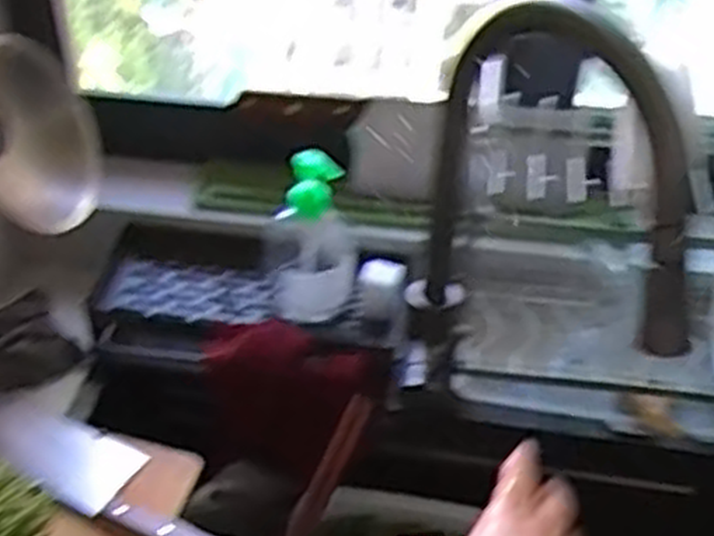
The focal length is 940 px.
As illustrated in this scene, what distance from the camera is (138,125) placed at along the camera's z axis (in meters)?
0.961

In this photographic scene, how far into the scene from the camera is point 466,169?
0.751 metres

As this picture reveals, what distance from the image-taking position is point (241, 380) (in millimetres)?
870

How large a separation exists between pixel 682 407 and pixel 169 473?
1.503 feet

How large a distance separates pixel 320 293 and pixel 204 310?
11.8cm

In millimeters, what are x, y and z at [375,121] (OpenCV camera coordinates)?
(16, -143, 944)

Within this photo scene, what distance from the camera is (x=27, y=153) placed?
88.1cm

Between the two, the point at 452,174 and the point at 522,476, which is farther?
the point at 452,174

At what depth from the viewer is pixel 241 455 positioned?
36.31 inches

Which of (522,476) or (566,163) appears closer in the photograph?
(522,476)

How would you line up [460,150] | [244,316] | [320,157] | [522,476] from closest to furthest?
[522,476]
[460,150]
[320,157]
[244,316]

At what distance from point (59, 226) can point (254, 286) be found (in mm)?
198

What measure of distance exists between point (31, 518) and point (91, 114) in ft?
1.400

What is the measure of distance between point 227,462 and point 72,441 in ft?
0.555

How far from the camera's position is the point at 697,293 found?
0.912m

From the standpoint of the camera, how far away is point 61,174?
0.936 metres

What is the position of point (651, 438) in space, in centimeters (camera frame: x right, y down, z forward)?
(26.7, 15.6, 86.7)

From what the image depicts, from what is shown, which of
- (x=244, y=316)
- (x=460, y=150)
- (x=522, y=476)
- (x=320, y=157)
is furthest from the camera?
(x=244, y=316)

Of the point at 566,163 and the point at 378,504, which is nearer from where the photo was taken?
the point at 566,163

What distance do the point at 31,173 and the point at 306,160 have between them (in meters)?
0.279

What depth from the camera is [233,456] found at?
0.922m

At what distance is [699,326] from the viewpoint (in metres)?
0.907

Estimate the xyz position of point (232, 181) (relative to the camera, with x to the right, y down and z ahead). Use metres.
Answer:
(-0.133, -0.090, 0.995)
